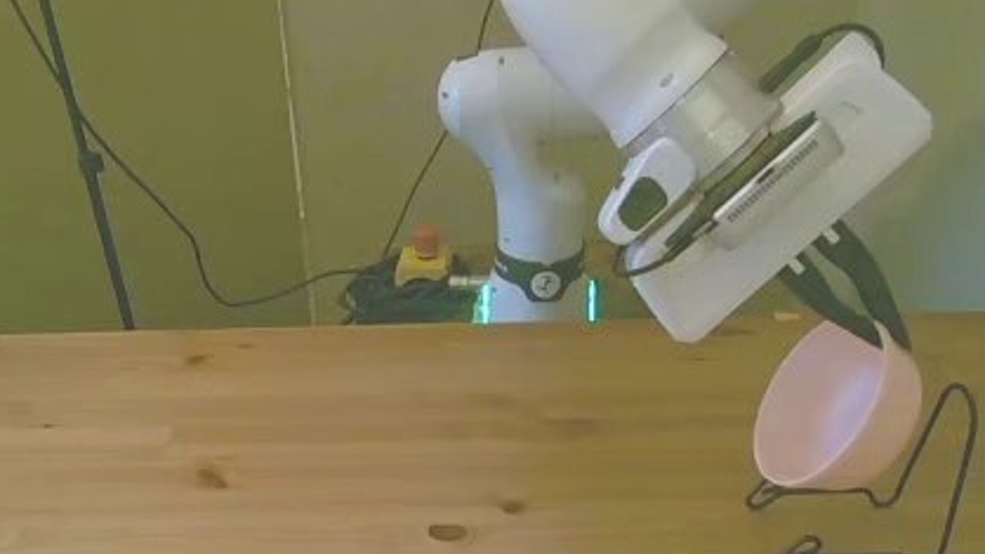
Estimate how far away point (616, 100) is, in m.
0.56
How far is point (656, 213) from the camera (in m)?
0.57
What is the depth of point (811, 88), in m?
0.56
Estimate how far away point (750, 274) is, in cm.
58.7
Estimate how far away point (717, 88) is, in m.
0.54
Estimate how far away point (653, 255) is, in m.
0.59
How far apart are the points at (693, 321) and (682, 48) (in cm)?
16.7
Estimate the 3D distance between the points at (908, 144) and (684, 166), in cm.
13.5
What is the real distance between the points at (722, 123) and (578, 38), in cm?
9.7
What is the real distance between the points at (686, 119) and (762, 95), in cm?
5.0
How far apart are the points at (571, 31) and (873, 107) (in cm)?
18.6
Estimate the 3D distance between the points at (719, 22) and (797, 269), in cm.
16.7
